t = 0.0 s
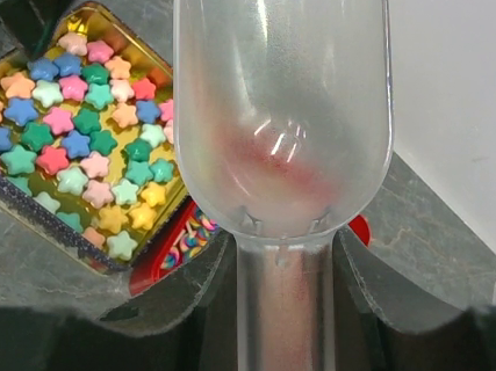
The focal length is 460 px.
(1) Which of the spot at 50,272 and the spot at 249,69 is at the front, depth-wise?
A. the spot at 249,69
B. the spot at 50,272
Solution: A
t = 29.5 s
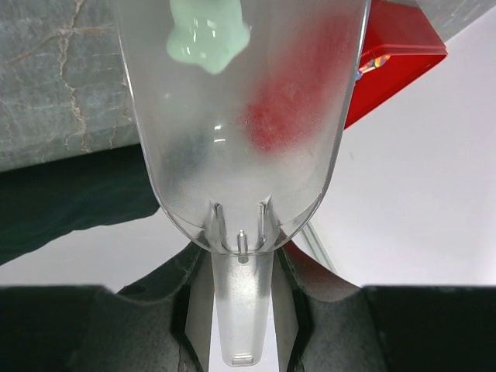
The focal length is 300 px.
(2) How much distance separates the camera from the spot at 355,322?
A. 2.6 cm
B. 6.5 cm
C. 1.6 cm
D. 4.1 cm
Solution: D
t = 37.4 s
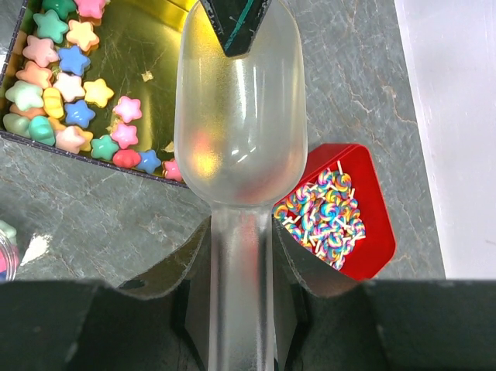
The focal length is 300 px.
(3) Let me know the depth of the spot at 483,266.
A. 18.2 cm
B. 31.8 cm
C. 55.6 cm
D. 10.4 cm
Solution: C
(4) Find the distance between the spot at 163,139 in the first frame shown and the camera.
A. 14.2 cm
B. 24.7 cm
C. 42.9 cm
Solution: C
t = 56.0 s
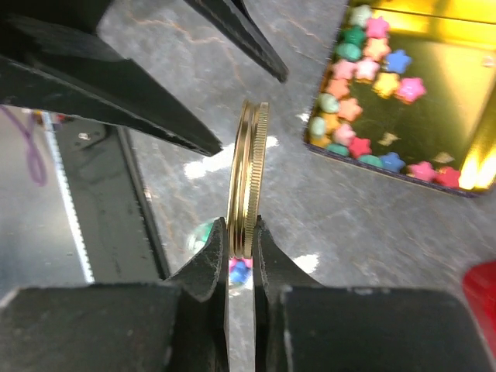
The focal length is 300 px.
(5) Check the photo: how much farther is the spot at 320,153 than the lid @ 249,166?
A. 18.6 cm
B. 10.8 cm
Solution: A
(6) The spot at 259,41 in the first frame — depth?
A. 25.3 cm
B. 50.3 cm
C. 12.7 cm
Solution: C
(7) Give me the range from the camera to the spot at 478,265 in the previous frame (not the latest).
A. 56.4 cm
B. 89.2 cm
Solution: A
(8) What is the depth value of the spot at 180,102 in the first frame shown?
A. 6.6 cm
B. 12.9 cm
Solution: B
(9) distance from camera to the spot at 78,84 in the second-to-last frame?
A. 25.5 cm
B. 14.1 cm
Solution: A
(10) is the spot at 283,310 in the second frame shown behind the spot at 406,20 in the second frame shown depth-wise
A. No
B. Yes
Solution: A
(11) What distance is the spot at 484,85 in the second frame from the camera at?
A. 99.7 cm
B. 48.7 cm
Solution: B
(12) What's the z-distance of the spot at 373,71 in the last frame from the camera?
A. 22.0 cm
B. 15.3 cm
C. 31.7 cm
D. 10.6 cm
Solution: C
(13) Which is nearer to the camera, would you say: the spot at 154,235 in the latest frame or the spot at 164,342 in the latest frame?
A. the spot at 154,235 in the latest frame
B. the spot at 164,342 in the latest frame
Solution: B
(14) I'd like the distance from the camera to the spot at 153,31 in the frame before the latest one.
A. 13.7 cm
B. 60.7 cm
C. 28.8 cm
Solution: C
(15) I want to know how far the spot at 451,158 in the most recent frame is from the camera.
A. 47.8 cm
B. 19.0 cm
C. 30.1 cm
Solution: C
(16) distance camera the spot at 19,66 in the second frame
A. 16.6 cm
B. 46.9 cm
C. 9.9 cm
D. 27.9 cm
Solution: A
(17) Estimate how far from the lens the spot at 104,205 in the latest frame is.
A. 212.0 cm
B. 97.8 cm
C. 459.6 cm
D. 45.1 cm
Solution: D
